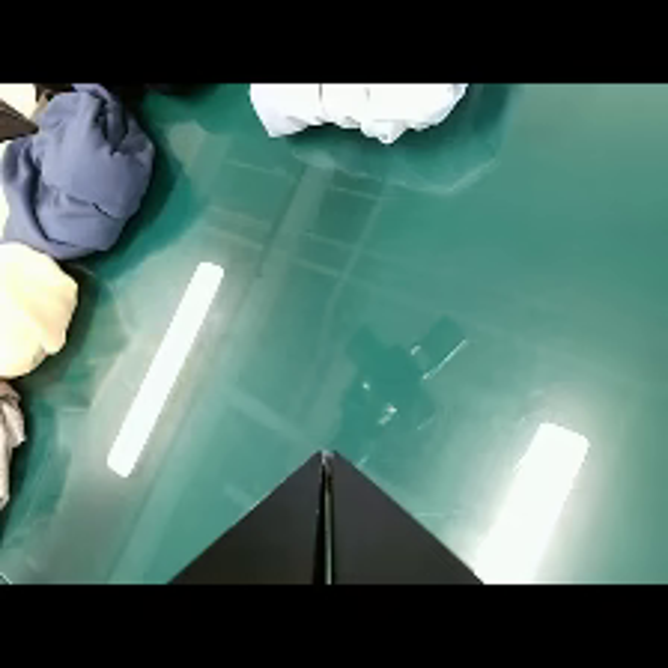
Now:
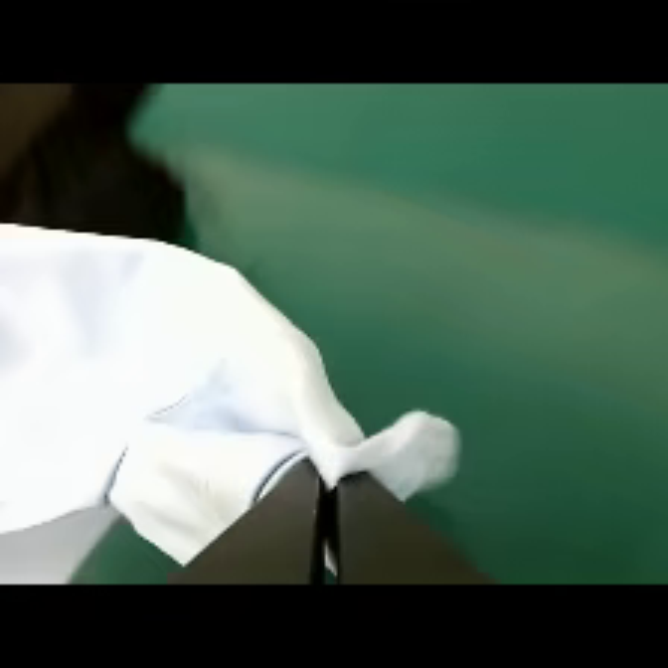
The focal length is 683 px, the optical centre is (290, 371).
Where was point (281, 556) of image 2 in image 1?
on the gripper
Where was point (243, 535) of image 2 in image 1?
on the gripper
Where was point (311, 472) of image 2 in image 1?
on the gripper
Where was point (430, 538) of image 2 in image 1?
on the gripper
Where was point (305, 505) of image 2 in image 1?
on the gripper
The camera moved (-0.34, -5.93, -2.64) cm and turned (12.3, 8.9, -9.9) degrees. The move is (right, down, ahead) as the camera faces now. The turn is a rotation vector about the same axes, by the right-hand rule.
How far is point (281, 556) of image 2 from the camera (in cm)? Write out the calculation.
In image 1: it moves with the camera, so can't triangulate
Depth ≈ 11.5 cm
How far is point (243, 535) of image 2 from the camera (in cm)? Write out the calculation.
In image 1: it moves with the camera, so can't triangulate
Depth ≈ 12.1 cm
